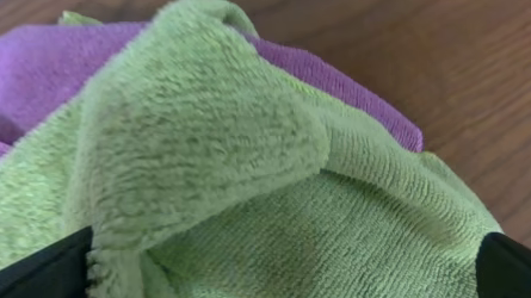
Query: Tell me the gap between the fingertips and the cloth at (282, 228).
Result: 33 mm
